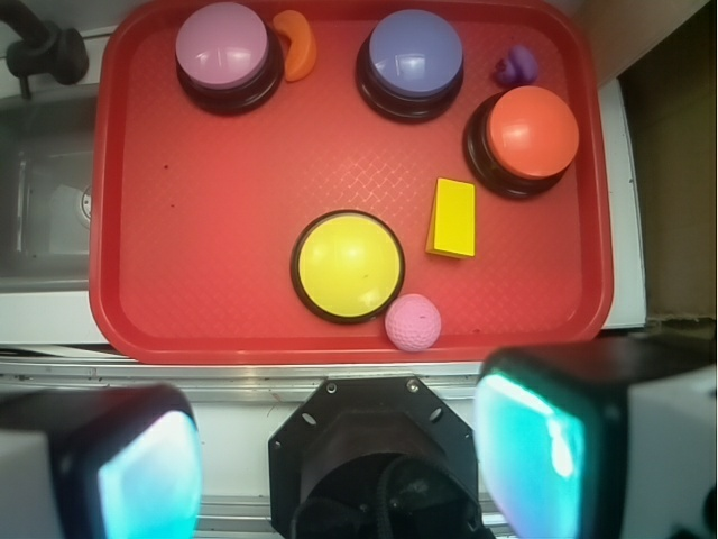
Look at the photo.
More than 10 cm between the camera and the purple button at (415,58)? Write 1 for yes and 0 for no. 1
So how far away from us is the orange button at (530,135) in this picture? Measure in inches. Seen from the camera, the orange button at (530,135) lies at a depth of 10.2 in.
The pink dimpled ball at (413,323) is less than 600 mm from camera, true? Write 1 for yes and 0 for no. 1
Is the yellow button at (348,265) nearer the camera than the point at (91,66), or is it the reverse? Weighing the yellow button at (348,265) against the point at (91,66) for camera distance, the nearer is the yellow button at (348,265).
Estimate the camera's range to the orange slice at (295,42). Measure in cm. Seen from the camera, the orange slice at (295,42) lies at a depth of 28.7 cm.
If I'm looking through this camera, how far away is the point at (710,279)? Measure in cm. The point at (710,279) lies at roughly 24.6 cm from the camera.
